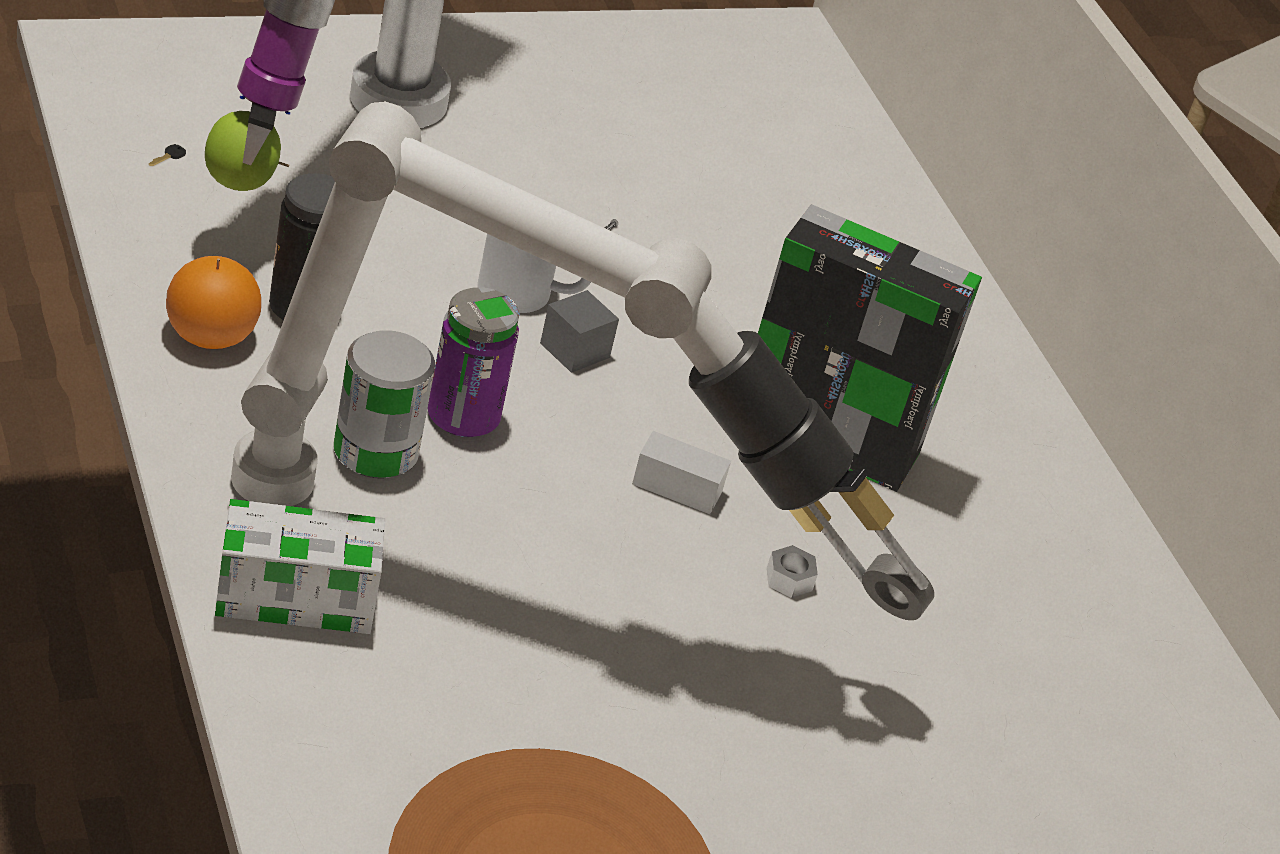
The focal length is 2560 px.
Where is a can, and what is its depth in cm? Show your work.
Pixel: (383, 404)
Endpoints: (370, 476), (396, 331)
Apparent size = sqrt((396 - 370)**2 + (476 - 331)**2) = 147 px
Real size ~ 12.6 cm
Depth = focal length * real size / apparent size = 2560 * 12.6 / 147 = 219.4 cm
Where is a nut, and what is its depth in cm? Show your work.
Pixel: (795, 564)
Endpoints: (768, 563), (815, 579)
Apparent size = sqrt((815 - 768)**2 + (579 - 563)**2) = 50 px
Real size ~ 4.1 cm
Depth = focal length * real size / apparent size = 2560 * 4.1 / 50 = 209.9 cm
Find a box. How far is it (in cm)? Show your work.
Pixel: (867, 334)
Endpoints: (764, 310), (943, 385)
Apparent size = sqrt((943 - 764)**2 + (385 - 310)**2) = 194 px
Real size ~ 17.0 cm
Depth = focal length * real size / apparent size = 2560 * 17.0 / 194 = 224.3 cm
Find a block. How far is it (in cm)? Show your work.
Pixel: (681, 472)
Endpoints: (639, 456), (722, 488)
Apparent size = sqrt((722 - 639)**2 + (488 - 456)**2) = 89 px
Real size ~ 7.7 cm
Depth = focal length * real size / apparent size = 2560 * 7.7 / 89 = 221.5 cm
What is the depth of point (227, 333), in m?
2.233
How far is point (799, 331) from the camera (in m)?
2.249
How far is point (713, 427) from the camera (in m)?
2.322
